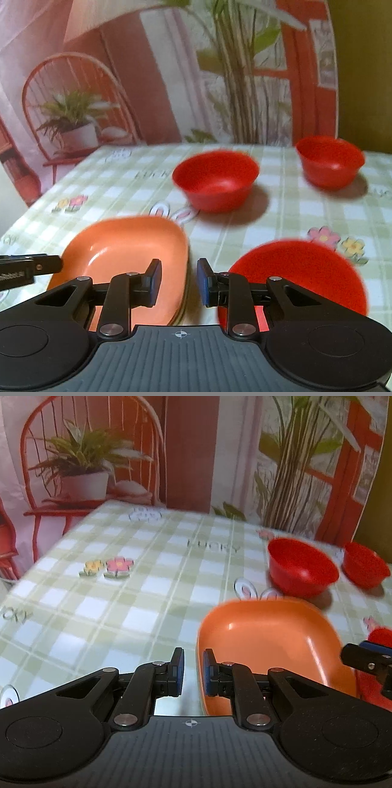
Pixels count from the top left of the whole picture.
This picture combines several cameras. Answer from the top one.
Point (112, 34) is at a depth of 40.3 cm.
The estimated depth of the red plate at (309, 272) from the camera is 17.5 cm.
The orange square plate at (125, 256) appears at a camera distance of 21.5 cm.
